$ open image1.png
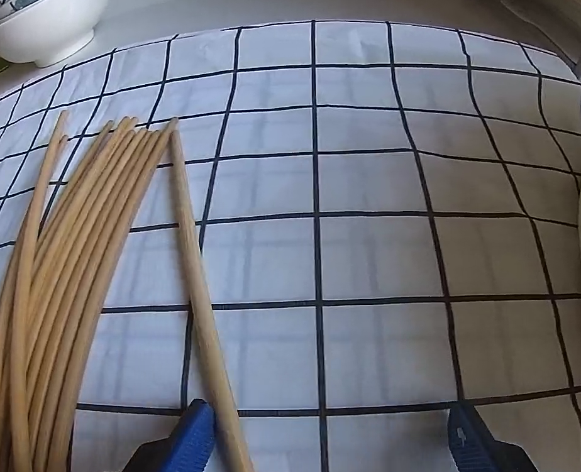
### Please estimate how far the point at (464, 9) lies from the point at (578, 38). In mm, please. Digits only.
121

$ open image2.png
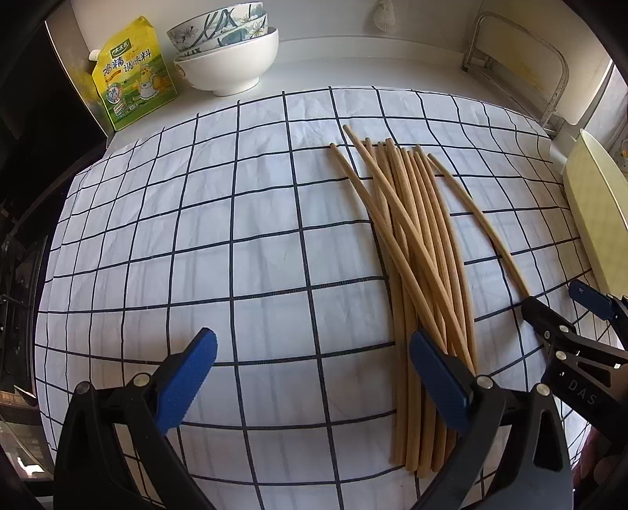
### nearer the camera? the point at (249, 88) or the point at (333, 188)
point at (333, 188)

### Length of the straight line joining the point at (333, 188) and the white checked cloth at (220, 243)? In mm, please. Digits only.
87

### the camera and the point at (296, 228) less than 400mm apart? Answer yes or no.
Yes.

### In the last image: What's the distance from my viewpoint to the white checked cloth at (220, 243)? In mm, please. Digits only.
153

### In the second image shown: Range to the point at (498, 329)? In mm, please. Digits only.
120

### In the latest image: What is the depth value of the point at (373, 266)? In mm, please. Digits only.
140

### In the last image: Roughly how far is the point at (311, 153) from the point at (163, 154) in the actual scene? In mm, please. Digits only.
156

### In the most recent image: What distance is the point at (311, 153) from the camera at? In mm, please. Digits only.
181

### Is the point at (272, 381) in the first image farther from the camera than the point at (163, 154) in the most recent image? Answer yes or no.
No.

